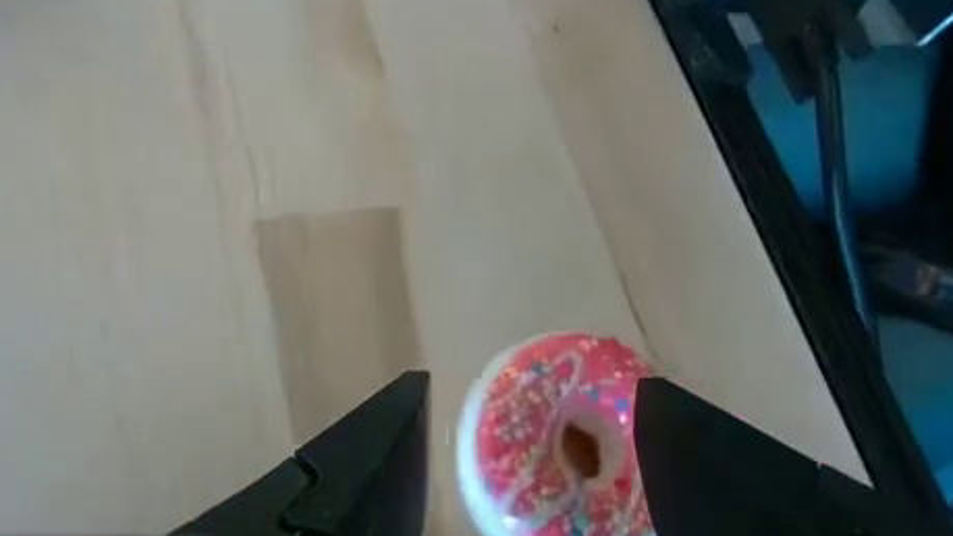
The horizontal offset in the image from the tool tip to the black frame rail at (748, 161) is 0.07 m to the right.
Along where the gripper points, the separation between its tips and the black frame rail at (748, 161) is 0.10 m.
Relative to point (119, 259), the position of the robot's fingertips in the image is lower.
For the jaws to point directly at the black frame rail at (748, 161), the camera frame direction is up.
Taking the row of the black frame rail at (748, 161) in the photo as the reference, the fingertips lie below it.
